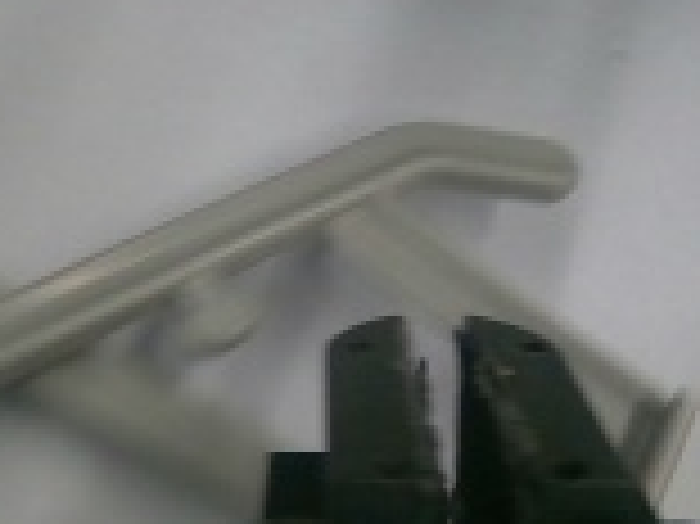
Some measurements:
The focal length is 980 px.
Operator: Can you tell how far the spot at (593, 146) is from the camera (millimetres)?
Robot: 179 millimeters.
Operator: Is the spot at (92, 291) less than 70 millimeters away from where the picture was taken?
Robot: Nope.
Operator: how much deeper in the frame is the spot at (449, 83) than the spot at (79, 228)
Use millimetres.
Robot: 27 millimeters.
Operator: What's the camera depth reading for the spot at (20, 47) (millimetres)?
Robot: 165 millimeters.
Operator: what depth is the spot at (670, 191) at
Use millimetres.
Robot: 177 millimeters.
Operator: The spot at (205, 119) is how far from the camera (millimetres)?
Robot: 166 millimeters.
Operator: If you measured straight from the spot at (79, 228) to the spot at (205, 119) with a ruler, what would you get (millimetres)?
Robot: 29 millimeters.
